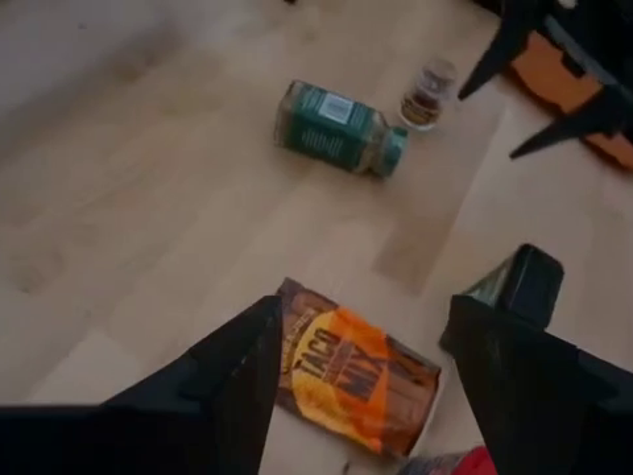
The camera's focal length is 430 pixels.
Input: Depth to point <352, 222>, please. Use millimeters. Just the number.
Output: 348
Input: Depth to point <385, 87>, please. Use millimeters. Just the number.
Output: 446
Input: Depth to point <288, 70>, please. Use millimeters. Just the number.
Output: 425
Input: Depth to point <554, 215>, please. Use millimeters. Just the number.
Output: 404
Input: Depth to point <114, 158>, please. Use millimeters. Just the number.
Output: 330
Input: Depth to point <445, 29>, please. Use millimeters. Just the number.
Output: 530
